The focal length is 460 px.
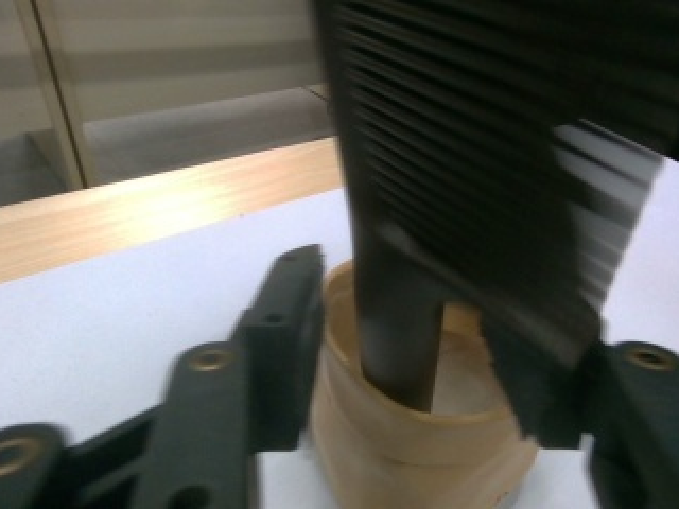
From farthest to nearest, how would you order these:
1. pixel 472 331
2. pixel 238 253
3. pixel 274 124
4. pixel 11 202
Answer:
pixel 274 124
pixel 11 202
pixel 238 253
pixel 472 331

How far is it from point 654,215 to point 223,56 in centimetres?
130.3

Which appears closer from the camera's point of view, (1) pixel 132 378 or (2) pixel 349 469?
(2) pixel 349 469

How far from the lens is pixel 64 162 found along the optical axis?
128.0cm

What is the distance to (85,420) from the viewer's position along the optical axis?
17.2 cm

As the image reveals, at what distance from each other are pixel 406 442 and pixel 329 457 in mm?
42

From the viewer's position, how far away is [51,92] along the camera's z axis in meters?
1.151

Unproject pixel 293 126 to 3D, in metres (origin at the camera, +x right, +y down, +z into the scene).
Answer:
(-0.176, -0.500, 1.804)

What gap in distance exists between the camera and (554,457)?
0.177 m

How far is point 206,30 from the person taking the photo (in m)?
1.296

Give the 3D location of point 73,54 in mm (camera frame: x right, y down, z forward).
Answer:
(-646, -487, 1140)

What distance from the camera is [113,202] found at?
0.311m

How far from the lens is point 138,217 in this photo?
0.300 meters

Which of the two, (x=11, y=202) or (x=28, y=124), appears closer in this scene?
(x=28, y=124)

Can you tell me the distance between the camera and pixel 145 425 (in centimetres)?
6.2

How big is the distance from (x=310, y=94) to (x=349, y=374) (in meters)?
2.077

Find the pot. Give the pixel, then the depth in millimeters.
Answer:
(408, 446), 92 millimeters

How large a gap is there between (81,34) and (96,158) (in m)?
0.427
